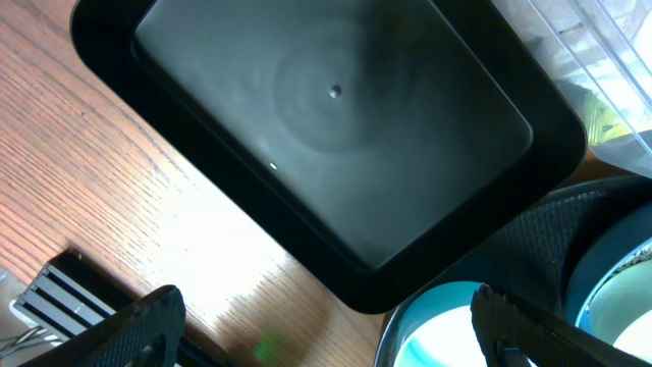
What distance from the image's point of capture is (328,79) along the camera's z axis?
0.748ft

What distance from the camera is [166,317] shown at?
0.281ft

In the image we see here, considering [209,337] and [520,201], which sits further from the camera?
[209,337]

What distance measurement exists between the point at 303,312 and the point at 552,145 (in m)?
0.229

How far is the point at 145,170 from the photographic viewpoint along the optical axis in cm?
25.3

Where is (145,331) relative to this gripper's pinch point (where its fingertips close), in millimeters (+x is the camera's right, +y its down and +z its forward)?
(-41, 0, -20)

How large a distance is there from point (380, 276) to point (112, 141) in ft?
0.756

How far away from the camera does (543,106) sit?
210 mm

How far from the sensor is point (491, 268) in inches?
10.32

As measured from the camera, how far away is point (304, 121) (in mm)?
237

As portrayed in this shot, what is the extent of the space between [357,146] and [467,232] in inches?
3.95

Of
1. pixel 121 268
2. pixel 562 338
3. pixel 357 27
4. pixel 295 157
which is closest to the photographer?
pixel 562 338

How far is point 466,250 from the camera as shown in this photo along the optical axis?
0.744 feet

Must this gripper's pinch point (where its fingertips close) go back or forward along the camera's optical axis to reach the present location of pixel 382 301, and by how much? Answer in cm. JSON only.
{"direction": "forward", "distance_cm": 14.5}

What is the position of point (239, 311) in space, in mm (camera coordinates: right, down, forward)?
(-77, 110, 287)

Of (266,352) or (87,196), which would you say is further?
(266,352)

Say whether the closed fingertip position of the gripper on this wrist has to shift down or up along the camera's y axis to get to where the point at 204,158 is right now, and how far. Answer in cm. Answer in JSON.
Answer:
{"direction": "up", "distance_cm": 5.1}

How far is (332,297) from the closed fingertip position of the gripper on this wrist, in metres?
0.194

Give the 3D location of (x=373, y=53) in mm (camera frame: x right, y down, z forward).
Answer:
(30, -88, 222)

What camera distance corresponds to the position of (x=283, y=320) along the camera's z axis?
11.35 inches

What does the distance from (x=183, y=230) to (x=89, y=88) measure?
12.4 cm

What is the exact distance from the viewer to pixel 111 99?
238mm

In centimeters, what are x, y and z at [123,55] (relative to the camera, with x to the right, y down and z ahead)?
(-14.0, -8.8, 22.4)

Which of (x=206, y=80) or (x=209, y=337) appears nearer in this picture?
(x=206, y=80)

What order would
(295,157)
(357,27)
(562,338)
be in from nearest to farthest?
1. (562,338)
2. (357,27)
3. (295,157)

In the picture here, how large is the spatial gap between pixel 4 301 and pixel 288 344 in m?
0.246

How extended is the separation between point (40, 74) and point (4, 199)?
10.9 cm
